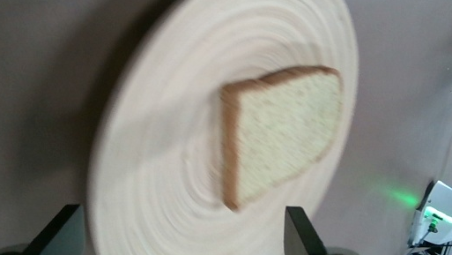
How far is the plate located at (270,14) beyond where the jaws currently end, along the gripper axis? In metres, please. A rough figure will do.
Roughly 0.12 metres.
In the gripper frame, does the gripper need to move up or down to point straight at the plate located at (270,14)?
Up.
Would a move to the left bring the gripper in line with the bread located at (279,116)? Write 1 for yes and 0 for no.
0
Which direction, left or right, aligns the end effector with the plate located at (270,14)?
Right.
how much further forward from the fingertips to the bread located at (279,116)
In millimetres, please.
Roughly 143 millimetres.
